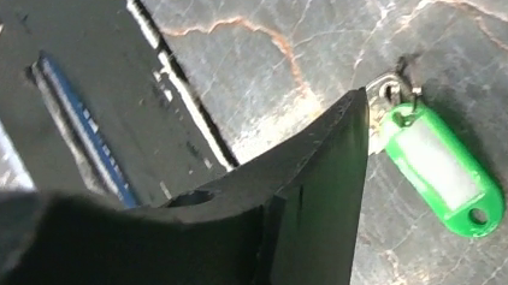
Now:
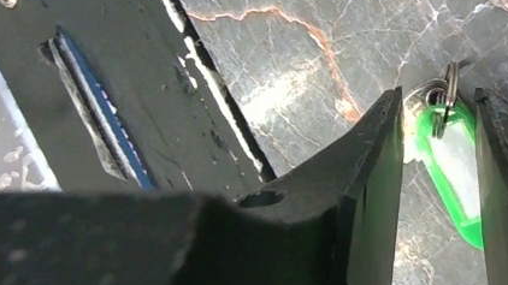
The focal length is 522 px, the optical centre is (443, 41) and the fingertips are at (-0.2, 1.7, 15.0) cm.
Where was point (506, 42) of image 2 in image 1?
[449, 34]
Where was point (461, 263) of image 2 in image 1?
[423, 251]
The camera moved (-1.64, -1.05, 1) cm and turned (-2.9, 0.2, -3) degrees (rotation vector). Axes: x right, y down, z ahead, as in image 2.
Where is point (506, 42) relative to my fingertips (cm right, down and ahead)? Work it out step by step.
Same point in image 1: (449, 34)
Lens distortion: small
Without the rotation = (449, 34) rotated by (2.9, -0.2, 3) degrees = (448, 8)
Disparity in x = 448 - 506 = -58 px
Pixels from centre = 448 - 443 = 5 px
Depth = (focal length · move right - pixels from centre · move ahead) / disparity = (522 · (-1.64) - 5 · 1) / (-58) = (-856.08 - 5) / (-58) = -861.08 / (-58) = 14.8 cm
Right of the camera = (x - centre x) · depth / focal length = (506 - 443) · 14.8 / 522 = 1.8 cm
Down from the camera = (y - centre y) · depth / focal length = (42 - 41) · 14.8 / 522 = 0.0 cm
Offset = (right, down, depth) - fingertips = (1.8, 0.0, 14.8) - (-0.2, 1.7, 15.0) = (2.0, -1.7, -0.2) cm
Between the fingers? maybe
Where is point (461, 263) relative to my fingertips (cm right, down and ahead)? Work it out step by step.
Same point in image 1: (423, 251)
Lens distortion: small
Without the rotation = (423, 251) rotated by (2.9, -0.2, 3) degrees = (411, 220)
Disparity in x = 411 - 461 = -50 px
Pixels from centre = 411 - 443 = -32 px
Depth = (focal length · move right - pixels from centre · move ahead) / disparity = (522 · (-1.64) - (-32) · 1) / (-50) = (-856.08 - (-32)) / (-50) = -824.08 / (-50) = 16.5 cm
Right of the camera = (x - centre x) · depth / focal length = (461 - 443) · 16.5 / 522 = 0.6 cm
Down from the camera = (y - centre y) · depth / focal length = (263 - 41) · 16.5 / 522 = 7.0 cm
Offset = (right, down, depth) - fingertips = (0.6, 7.0, 16.5) - (-0.2, 1.7, 15.0) = (0.8, 5.3, 1.5) cm
Between the fingers? no
